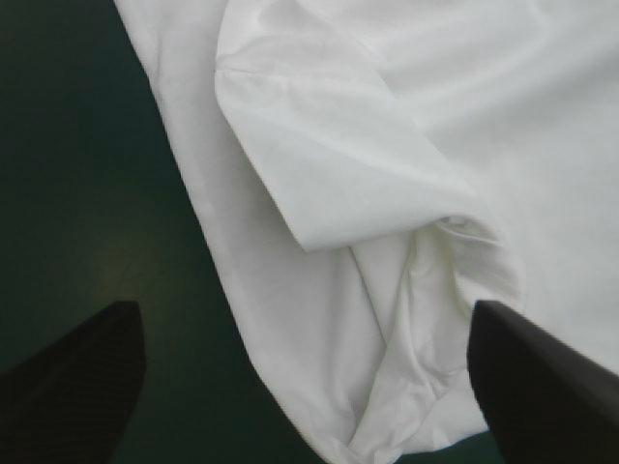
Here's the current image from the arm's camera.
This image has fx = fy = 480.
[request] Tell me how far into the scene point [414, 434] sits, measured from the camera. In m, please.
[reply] 0.261 m, roughly.
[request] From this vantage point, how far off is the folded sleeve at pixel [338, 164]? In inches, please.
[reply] Approximately 8.7 in.
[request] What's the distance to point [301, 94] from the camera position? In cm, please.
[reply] About 22.7 cm from the camera.
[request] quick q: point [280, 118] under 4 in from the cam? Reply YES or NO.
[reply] NO
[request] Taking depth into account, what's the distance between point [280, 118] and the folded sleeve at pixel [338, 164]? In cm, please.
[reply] Around 3.5 cm, point to point.
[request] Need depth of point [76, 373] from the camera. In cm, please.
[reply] The depth is 8.8 cm.
